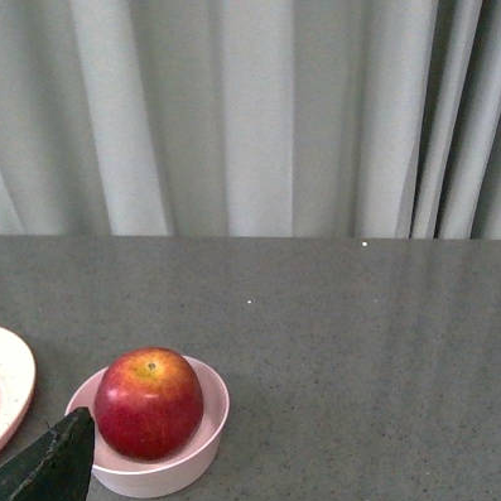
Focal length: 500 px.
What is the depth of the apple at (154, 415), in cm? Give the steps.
Actual span ≈ 7.8 cm
Edges: (124, 355), (172, 452)
Span in the image = sqrt((172 - 124)^2 + (452 - 355)^2) = 108 px
Distance from the camera = focal length * actual span / span in the image = 500 * 7.8 / 108 = 36.1 cm
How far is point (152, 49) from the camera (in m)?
0.606
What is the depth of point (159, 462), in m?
0.371
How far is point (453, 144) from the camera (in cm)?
63.4
